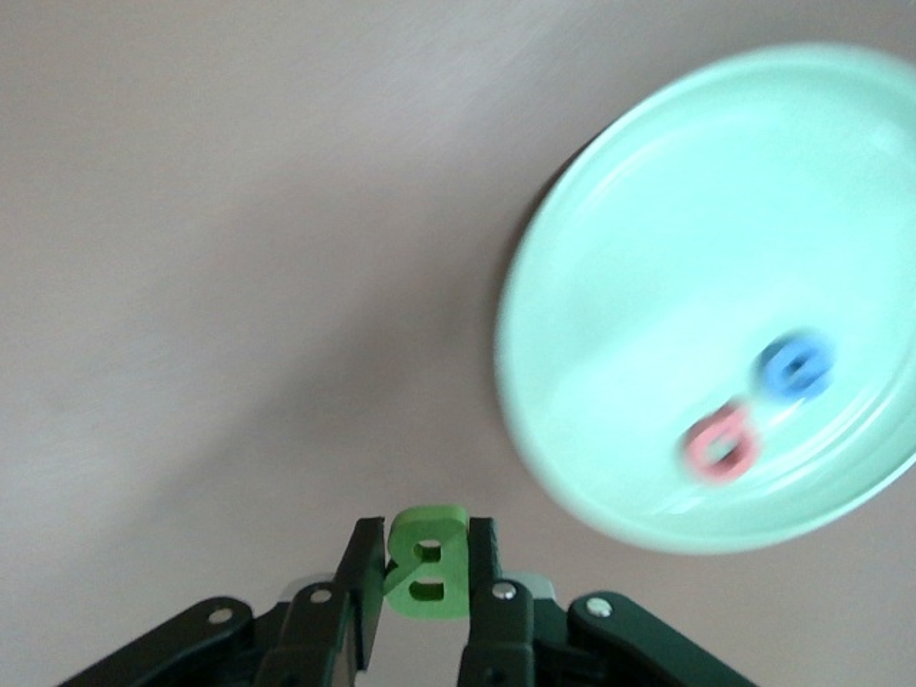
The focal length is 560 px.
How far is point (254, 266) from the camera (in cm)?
21.9
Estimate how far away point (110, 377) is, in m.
0.23
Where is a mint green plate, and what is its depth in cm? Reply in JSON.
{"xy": [739, 215], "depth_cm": 22.3}
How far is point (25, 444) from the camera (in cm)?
23.6
